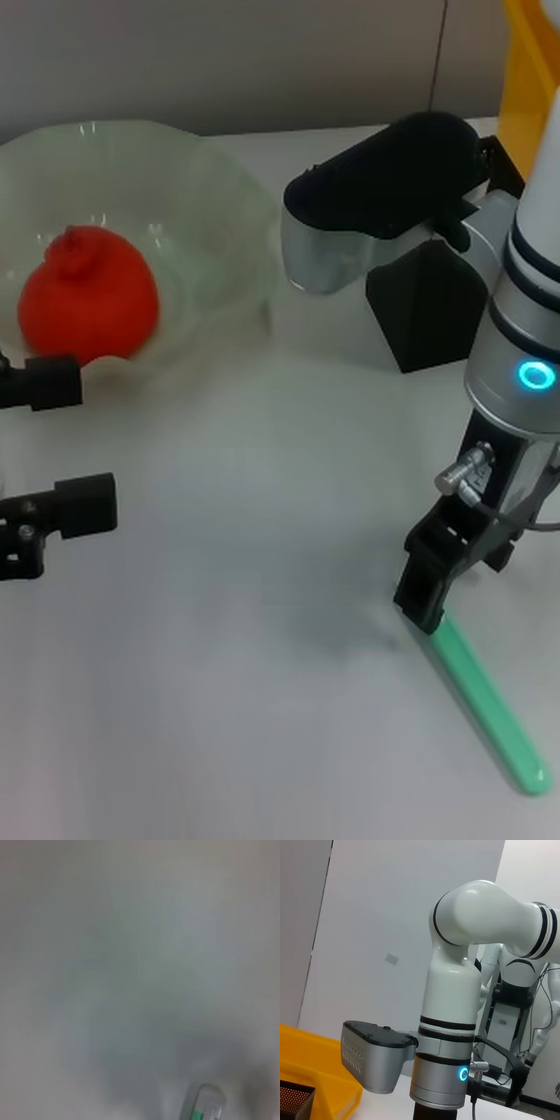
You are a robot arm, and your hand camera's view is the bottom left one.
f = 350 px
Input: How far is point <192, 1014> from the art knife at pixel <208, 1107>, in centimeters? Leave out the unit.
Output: 5.1
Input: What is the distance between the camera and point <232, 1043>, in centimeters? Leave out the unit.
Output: 19.7
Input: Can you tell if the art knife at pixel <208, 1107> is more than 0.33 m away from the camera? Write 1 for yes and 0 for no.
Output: 0
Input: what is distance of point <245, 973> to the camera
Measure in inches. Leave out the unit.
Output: 7.7
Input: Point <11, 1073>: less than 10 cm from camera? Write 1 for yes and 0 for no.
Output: 0
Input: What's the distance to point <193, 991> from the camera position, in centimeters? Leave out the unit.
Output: 19.9
